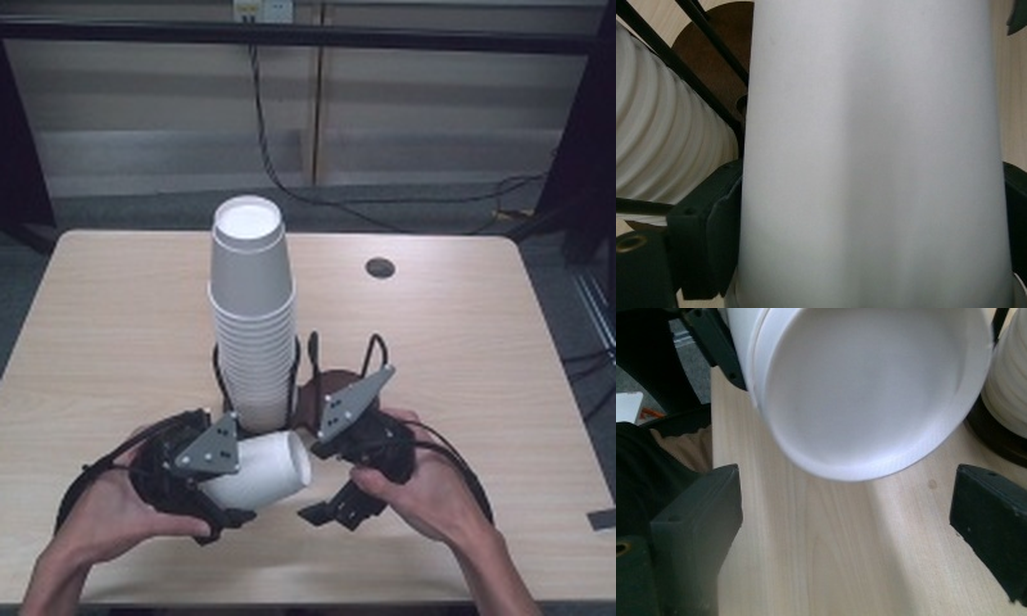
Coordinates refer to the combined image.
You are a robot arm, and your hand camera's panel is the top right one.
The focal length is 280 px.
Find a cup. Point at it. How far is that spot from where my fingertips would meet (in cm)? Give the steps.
Where the fingertips would meet: at (860, 172), depth ≈ 11.4 cm
Cup: at (873, 96), depth ≈ 5.7 cm
Ahead = object depth − fingertip depth = 5.7 − 11.4 = -5.7 cm
Right of the fingertips ≈ -0.2 cm
Down from the fingertips ≈ -1.9 cm
Straight-line distance = √(ahead² + right² + down²) = √((-5.7)² + (-0.2)² + (-1.9)²) = 6.0 cm
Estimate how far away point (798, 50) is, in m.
0.062
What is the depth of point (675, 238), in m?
0.061
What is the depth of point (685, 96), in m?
0.148
